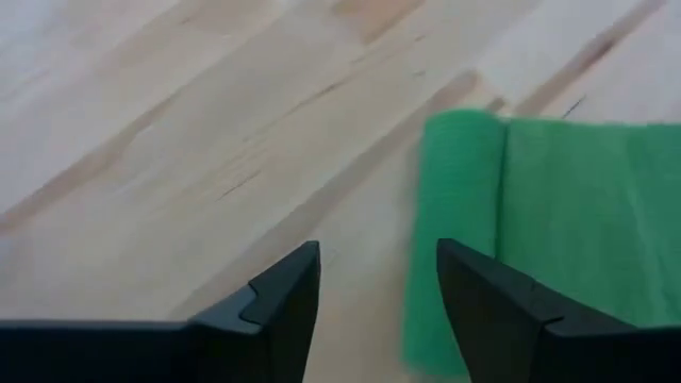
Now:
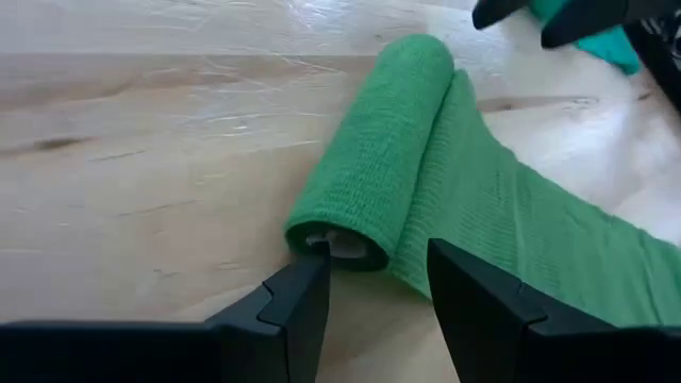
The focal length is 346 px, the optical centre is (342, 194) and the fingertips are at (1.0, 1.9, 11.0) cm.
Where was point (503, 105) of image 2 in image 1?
[604, 45]
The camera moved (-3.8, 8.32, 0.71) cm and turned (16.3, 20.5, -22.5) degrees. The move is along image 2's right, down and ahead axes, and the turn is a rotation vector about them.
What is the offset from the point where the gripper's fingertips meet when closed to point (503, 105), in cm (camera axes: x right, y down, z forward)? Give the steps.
In image 1: (604, 45)
Lens distortion: small
With the camera's turn undone = (604, 45) rotated by (-16.3, -20.5, 22.5) degrees = (452, 231)
Disparity in y = 231 - 105 = 126 px
Pixels from centre = 231 - 194 = 37 px
Depth = (focal length * move down - pixels from centre * move ahead) / disparity = (346 * 8.32 - 37 * 0.71) / 126 = (2878.72 - 26.27) / 126 = 2852.45 / 126 = 22.6 cm
Right of the camera = (x - centre x) * depth / focal length = (503 - 342) * 22.6 / 346 = 10.5 cm
Down from the camera = (y - centre y) * depth / focal length = (105 - 194) * 22.6 / 346 = -5.8 cm
Offset = (right, down, depth) - fingertips = (10.5, -5.8, 22.6) - (1.0, 1.9, 11.0) = (9.5, -7.7, 11.6) cm
Is that point where the fingertips would close? no
